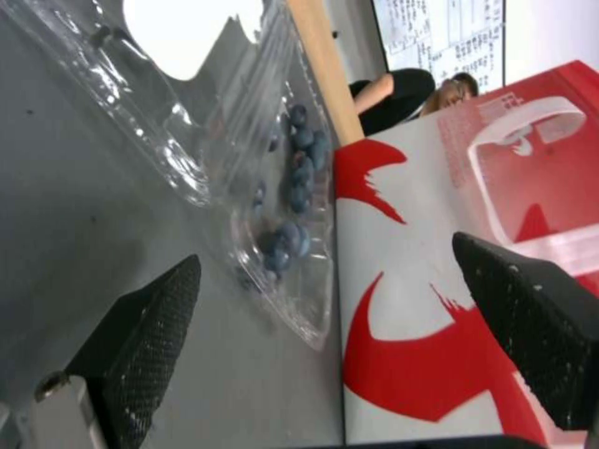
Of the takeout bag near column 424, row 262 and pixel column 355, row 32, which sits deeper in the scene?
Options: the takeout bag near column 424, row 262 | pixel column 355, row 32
pixel column 355, row 32
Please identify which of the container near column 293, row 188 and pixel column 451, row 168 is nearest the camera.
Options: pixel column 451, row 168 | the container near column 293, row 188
the container near column 293, row 188
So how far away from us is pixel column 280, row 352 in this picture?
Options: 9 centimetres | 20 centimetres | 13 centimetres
20 centimetres
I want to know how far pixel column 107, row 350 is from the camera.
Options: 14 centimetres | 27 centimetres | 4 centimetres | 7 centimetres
7 centimetres
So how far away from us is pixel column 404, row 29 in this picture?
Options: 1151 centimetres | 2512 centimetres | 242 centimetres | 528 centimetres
242 centimetres
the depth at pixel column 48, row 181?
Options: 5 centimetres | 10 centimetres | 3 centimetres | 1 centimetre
10 centimetres
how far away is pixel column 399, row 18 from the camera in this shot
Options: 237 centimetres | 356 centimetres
237 centimetres
